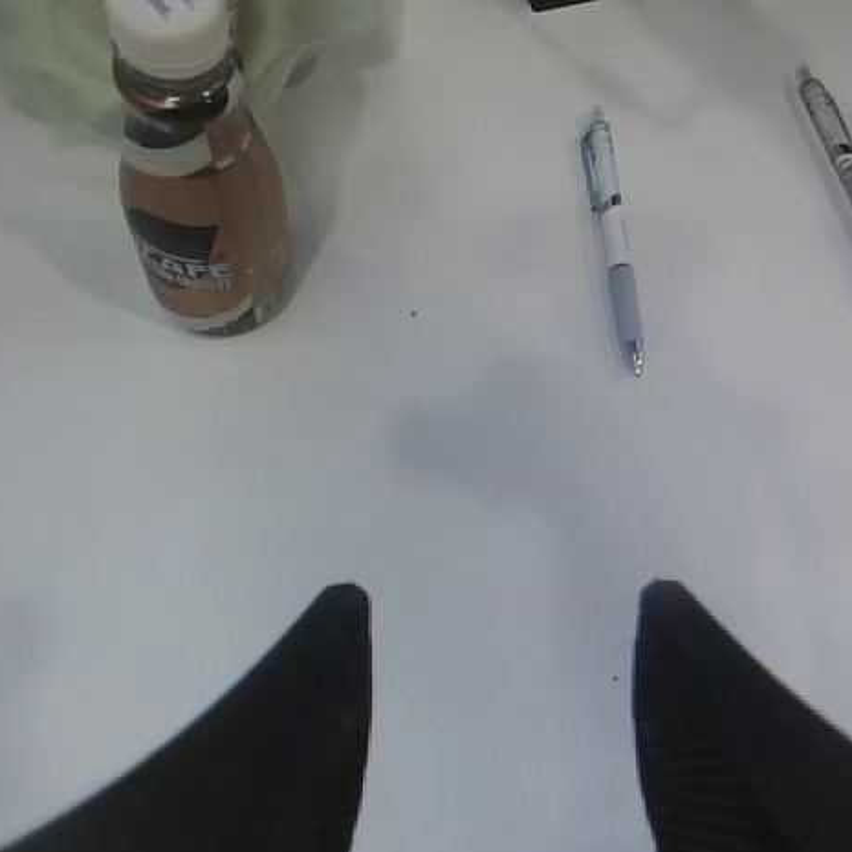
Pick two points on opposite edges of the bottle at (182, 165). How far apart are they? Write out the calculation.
Physical size ≈ 5.1 cm
Edges: (121, 171), (274, 158)
Size in pixels = √((274 - 121)² + (171 - 158)²) = 154 px
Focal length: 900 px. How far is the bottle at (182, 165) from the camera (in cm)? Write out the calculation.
Distance = focal length × physical size / size in pixels = 900 × 5.1 / 154 = 29.8 cm
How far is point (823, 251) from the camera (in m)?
0.460
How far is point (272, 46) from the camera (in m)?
0.445
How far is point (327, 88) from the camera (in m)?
0.446
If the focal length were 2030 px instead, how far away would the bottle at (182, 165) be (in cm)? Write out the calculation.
Distance = focal length × physical size / size in pixels = 2030 × 5.1 / 154 = 67.2 cm
